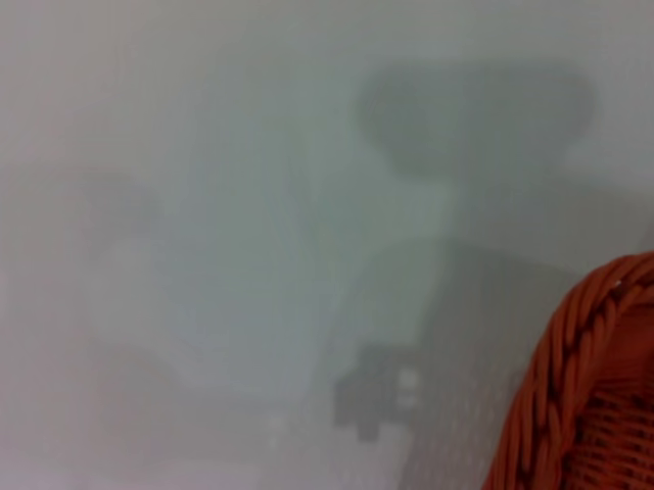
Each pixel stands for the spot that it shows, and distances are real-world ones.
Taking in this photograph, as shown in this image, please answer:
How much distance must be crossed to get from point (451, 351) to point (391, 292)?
36 mm

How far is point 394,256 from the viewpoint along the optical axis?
280mm

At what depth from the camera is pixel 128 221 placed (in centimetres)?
30.5

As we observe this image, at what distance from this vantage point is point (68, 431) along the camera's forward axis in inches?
11.43

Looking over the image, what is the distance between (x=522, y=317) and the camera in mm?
267

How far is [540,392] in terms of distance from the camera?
7.20 inches

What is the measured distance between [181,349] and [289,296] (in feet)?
0.184

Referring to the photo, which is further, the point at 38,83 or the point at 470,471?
the point at 38,83

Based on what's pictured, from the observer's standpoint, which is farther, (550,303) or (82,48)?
(82,48)

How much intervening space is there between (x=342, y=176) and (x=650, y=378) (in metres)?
0.151

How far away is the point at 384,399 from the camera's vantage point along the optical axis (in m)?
0.269

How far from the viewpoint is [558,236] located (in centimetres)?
27.0

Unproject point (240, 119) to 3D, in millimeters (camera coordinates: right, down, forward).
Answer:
(-39, -63, 305)

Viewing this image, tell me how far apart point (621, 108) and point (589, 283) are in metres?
0.115

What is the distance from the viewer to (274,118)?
0.302 meters

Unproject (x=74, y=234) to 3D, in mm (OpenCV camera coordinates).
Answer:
(-121, -7, 309)

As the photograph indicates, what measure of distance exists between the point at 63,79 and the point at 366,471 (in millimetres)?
246

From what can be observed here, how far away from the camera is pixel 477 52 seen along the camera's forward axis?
29.1 cm

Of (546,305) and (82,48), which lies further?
(82,48)

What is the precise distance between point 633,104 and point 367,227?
0.127 metres

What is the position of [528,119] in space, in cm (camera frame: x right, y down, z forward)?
(9.4, -5.8, 28.2)
